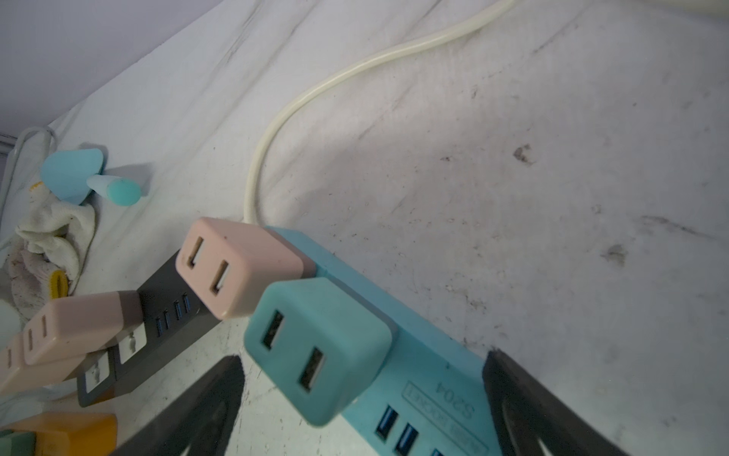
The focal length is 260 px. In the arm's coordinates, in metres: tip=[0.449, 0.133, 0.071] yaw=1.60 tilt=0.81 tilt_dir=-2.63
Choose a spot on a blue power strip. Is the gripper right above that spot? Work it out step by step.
Blue power strip: at (421, 412)
Spot straight below the gripper: (356, 367)
Error right in the picture ≈ 0.017 m
Error up in the picture ≈ -0.021 m
Picture right, in the arm's axes = (cos(yaw), sin(yaw)) = (cos(1.60), sin(1.60)) = (-0.029, 1.000)
Picture up, in the arm's axes = (-sin(yaw), cos(yaw)) = (-1.000, -0.029)
Move = error right * picture right + error up * picture up = 0.017 * (-0.029, 1.000) + (-0.021) * (-1.000, -0.029) = (0.021, 0.018) m
Goal = tip + move = (0.449, 0.133) + (0.021, 0.018) = (0.470, 0.151) m
Length of the move = sqrt(0.021^2 + 0.018^2) = 0.028 m
Lined up (within 0.02 m)? 0.028 >= 0.02, so no
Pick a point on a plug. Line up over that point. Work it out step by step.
Plug: at (234, 257)
Spot straight below the gripper: (356, 367)
Error right in the picture ≈ -0.039 m
Error up in the picture ≈ 0.037 m
Picture right, in the arm's axes = (cos(yaw), sin(yaw)) = (cos(1.60), sin(1.60)) = (-0.029, 1.000)
Picture up, in the arm's axes = (-sin(yaw), cos(yaw)) = (-1.000, -0.029)
Move = error right * picture right + error up * picture up = -0.039 * (-0.029, 1.000) + 0.037 * (-1.000, -0.029) = (-0.036, -0.040) m
Goal = tip + move = (0.449, 0.133) + (-0.036, -0.040) = (0.413, 0.093) m
Length of the move = sqrt((-0.036)^2 + (-0.040)^2) = 0.054 m
Lined up to begin with (within 0.02 m)? 0.054 >= 0.02, so no
